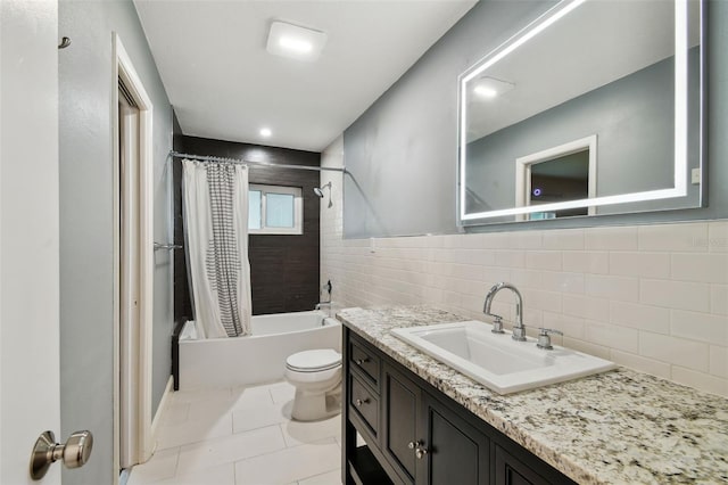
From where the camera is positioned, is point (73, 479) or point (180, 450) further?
point (180, 450)

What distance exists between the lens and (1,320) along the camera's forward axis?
410mm

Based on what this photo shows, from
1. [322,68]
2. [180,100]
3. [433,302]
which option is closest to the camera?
[433,302]

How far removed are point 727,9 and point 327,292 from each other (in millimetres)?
3627

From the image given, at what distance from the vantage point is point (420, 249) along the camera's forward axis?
211 cm

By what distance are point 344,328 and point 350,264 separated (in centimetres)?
163

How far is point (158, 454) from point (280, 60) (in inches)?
102

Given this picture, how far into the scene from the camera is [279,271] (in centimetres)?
422

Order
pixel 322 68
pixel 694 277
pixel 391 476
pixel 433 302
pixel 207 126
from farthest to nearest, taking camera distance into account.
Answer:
1. pixel 207 126
2. pixel 322 68
3. pixel 433 302
4. pixel 391 476
5. pixel 694 277

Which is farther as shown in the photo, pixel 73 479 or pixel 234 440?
pixel 234 440

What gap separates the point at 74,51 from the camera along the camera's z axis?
1.01 m

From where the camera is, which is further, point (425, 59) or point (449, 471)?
point (425, 59)

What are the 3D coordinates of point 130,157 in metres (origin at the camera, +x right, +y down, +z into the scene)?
(-1.32, -0.48, 1.85)

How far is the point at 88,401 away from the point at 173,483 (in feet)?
3.13

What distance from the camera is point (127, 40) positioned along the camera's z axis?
62.6 inches

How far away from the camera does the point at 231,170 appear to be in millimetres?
3172

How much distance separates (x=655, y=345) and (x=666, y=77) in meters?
0.79

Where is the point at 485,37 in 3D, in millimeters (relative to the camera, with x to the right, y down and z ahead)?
(614, -1040, 1661)

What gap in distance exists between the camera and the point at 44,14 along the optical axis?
0.53 meters

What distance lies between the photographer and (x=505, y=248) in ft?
4.82

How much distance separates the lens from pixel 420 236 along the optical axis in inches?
84.1

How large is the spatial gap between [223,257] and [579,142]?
2.87 m

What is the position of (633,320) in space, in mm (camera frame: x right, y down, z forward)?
(832, 241, 1015)
